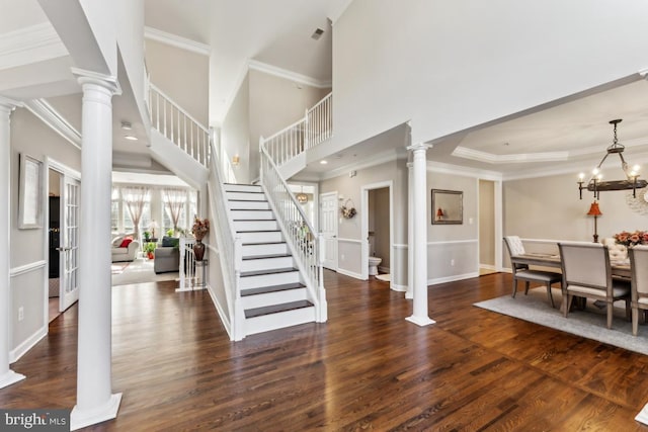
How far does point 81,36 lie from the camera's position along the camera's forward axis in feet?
4.87

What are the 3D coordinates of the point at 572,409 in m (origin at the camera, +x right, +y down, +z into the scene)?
(1.75, 1.36, 1.94)

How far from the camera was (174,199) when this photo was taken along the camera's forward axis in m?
11.7

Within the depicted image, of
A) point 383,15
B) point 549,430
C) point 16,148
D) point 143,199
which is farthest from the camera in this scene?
point 143,199

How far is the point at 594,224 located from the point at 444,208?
9.55ft

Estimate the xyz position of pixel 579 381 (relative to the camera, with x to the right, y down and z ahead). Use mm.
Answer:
(2090, 1357, 2246)

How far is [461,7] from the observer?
3018mm

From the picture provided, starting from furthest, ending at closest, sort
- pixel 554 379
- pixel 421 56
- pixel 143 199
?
pixel 143 199
pixel 421 56
pixel 554 379

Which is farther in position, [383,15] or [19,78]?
[383,15]

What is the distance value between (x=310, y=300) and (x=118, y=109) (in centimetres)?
317

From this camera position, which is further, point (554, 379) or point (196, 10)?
point (196, 10)

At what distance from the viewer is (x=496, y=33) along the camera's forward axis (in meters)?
2.68

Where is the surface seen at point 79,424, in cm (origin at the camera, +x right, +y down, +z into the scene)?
(-156, 133, 176)

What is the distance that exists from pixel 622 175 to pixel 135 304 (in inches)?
350

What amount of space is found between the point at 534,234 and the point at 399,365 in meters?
5.81

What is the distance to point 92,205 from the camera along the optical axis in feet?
6.00

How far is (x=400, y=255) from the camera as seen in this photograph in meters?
5.25

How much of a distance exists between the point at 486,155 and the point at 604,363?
3.93 meters

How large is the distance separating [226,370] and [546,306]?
4544 mm

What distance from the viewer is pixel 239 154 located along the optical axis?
771cm

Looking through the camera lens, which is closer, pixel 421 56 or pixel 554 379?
pixel 554 379

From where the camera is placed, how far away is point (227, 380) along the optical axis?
227cm

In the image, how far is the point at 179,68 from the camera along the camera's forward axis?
6156 mm
